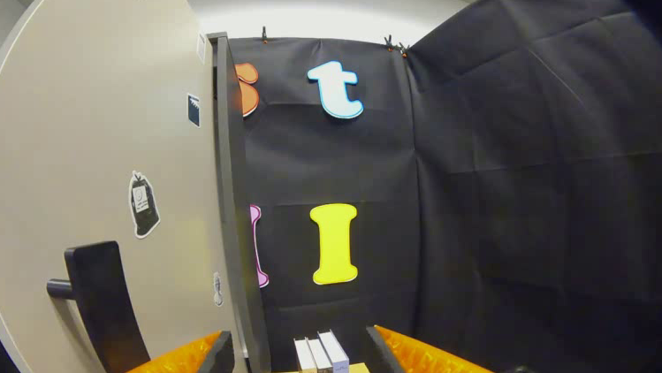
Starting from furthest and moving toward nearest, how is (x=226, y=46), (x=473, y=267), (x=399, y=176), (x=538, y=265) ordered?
(x=399, y=176), (x=473, y=267), (x=538, y=265), (x=226, y=46)

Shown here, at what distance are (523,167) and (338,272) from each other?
70.0cm

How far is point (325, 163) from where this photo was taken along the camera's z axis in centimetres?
96.7

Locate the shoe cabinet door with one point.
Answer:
(95, 173)

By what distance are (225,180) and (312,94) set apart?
0.685 meters

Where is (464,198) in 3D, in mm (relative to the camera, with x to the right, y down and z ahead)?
(440, 36, 883)

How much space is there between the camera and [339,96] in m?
0.995

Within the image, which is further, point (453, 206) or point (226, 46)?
point (453, 206)

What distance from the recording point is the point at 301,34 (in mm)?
1025

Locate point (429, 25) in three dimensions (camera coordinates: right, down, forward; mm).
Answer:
(493, -891, 1128)

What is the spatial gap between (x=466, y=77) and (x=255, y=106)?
0.712 m

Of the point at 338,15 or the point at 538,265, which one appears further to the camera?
the point at 338,15

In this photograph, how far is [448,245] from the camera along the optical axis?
941mm

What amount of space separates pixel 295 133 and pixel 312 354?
75.1cm

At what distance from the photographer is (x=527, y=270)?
0.628 m

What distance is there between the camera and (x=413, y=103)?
3.600ft

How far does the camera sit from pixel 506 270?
0.702 m

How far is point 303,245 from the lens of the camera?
36.25 inches
